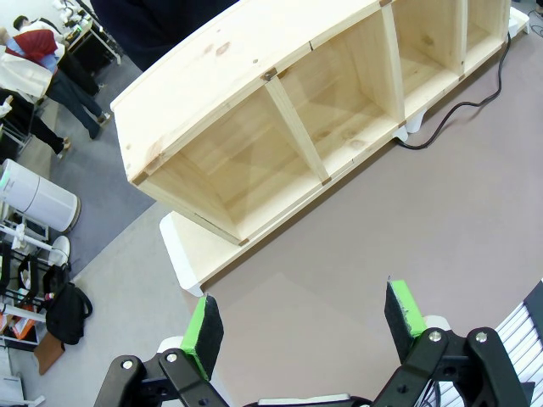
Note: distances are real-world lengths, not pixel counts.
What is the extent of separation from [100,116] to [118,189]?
46.00 inches

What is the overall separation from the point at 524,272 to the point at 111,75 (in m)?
4.325

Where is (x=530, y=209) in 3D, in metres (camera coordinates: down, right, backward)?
(0.002, 0.483, -0.426)

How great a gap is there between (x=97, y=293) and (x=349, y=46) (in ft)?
7.577

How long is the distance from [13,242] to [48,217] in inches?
16.79

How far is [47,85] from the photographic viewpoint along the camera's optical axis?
223.6 cm

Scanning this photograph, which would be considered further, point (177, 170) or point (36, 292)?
point (36, 292)

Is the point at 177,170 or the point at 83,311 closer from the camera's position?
the point at 177,170

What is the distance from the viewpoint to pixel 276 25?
34.8cm

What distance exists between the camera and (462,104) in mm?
556

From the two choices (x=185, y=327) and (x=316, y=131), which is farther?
(x=185, y=327)

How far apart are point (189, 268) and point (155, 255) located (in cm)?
142.6

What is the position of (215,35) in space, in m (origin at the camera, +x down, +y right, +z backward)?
(-0.248, -0.080, -0.389)

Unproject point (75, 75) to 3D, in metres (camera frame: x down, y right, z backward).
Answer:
(-1.498, -2.198, -2.738)

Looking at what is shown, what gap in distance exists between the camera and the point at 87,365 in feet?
5.852

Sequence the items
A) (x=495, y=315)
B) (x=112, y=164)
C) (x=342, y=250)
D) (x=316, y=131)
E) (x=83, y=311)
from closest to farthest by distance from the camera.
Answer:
(x=495, y=315) < (x=342, y=250) < (x=316, y=131) < (x=83, y=311) < (x=112, y=164)

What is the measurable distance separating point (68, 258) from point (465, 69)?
3012 millimetres

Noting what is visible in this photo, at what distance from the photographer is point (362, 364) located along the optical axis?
0.461m

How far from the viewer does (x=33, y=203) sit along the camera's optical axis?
6.765 feet

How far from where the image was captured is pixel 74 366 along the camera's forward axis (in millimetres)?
1835

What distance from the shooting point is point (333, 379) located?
47.0 centimetres

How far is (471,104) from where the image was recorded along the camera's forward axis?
1.788 feet

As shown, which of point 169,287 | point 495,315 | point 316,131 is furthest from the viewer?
point 169,287
